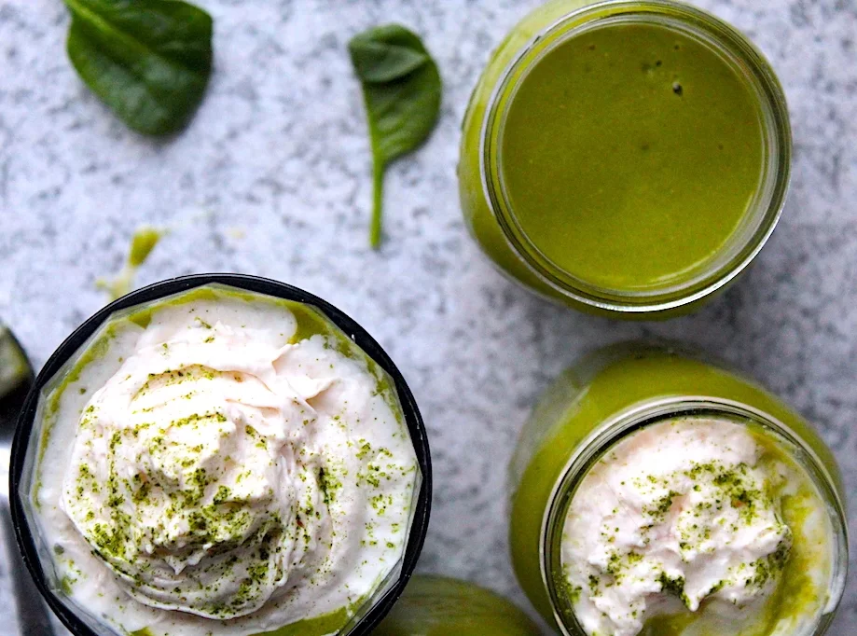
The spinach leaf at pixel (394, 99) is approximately 2 cm in width.
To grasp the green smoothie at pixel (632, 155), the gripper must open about 7 cm.
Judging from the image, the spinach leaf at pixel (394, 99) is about 6 cm long.
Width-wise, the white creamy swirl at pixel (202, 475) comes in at 7 cm.
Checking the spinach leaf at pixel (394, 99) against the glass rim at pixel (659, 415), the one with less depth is the glass rim.
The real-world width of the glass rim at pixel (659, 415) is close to 7 cm.
